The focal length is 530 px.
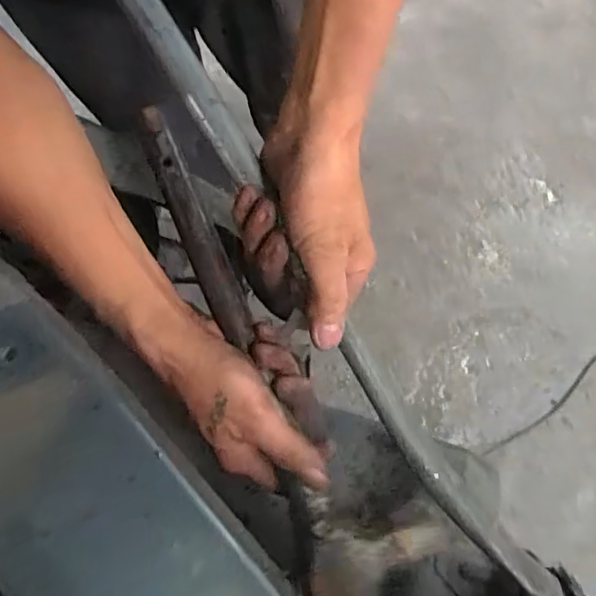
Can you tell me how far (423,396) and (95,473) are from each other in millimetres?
1057

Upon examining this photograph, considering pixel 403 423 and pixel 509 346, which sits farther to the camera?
pixel 509 346

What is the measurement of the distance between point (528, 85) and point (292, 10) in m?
0.97

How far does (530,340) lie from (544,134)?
52.3 cm

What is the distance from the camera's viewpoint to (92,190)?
0.34m

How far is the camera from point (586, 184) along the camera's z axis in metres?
1.28

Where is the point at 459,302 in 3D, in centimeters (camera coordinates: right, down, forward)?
(37.6, 0.9, 122.5)

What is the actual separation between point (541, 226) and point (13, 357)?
128.2 cm

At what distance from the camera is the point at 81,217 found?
0.33 meters

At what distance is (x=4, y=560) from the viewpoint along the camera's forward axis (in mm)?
183

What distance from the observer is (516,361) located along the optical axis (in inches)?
47.39

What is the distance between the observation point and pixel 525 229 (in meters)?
1.26

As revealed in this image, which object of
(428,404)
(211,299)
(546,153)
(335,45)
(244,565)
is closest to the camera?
(244,565)

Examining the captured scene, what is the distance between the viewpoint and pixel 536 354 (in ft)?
3.96

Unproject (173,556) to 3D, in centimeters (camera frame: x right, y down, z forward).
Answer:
(-4.2, 8.7, 18.5)

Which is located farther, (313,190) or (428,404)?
(428,404)

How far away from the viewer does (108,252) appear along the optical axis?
33.4 cm

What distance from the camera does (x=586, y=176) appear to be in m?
1.29

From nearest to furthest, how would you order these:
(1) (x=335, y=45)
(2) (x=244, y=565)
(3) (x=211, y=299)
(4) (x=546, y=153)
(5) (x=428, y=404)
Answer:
(2) (x=244, y=565) < (1) (x=335, y=45) < (3) (x=211, y=299) < (5) (x=428, y=404) < (4) (x=546, y=153)

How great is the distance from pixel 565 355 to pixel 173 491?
3.971ft

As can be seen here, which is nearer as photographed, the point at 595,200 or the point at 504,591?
the point at 504,591

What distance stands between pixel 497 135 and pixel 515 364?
57.0cm

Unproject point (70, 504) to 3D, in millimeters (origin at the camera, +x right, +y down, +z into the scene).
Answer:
(-77, 70, 186)
